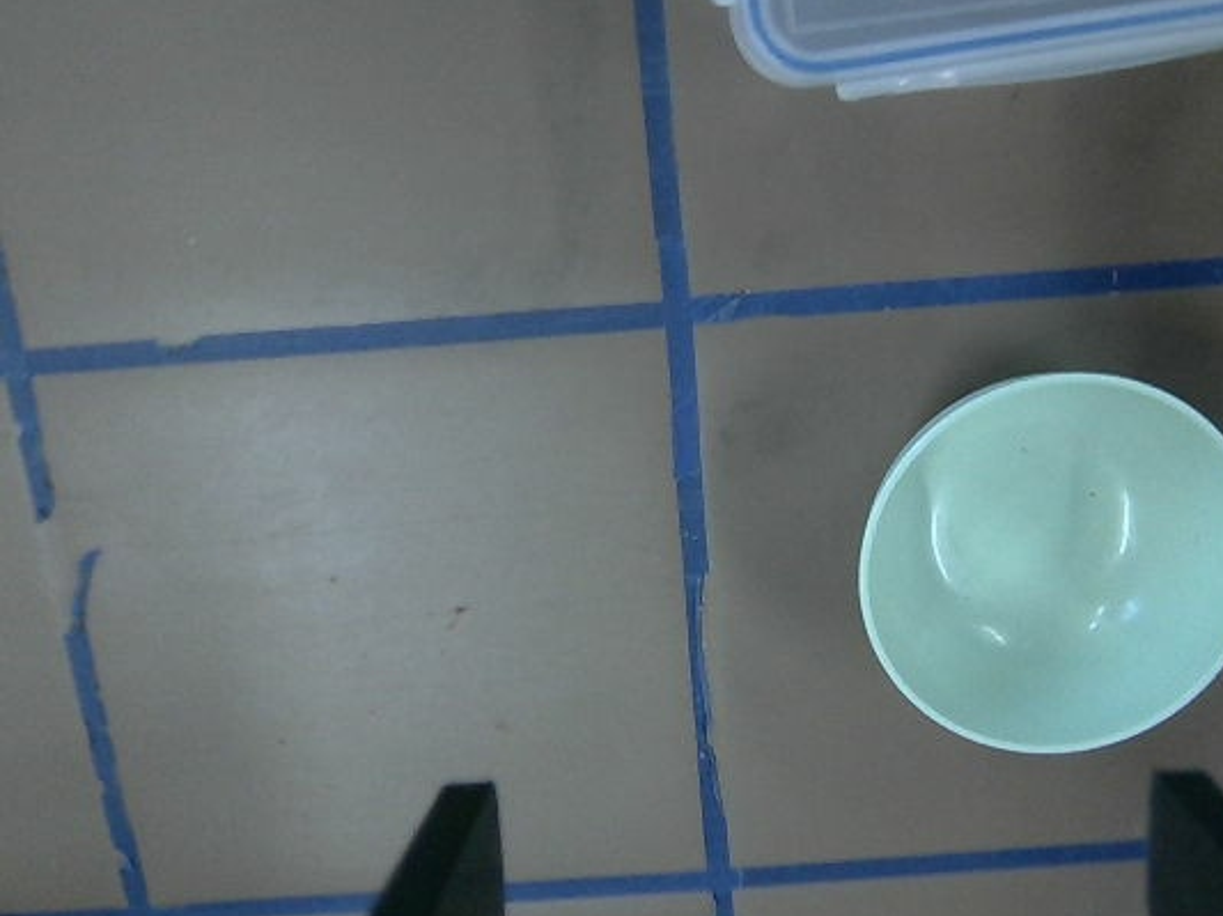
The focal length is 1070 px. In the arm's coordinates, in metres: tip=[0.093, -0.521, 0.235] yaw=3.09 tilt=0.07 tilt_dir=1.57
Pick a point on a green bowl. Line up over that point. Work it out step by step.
Green bowl: pixel (1061, 565)
Where the gripper would land: (769, 450)
Offset right in the image: about 0.110 m
Offset up in the image: about -0.046 m
Image right, in the arm's axes = (cos(yaw), sin(yaw)) = (cos(3.09), sin(3.09)) = (-0.999, 0.052)
Image up, in the arm's axes = (-sin(yaw), cos(yaw)) = (-0.052, -0.999)
Move = offset right * image right + offset up * image up = 0.110 * (-0.999, 0.052) + (-0.046) * (-0.052, -0.999) = (-0.107, 0.052) m
Target = tip + move = (0.093, -0.521) + (-0.107, 0.052) = (-0.014, -0.469) m
Distance to move = sqrt((-0.107)^2 + 0.052^2) = 0.119 m
Already lined up (within 0.02 m)? 0.119 >= 0.02, so no
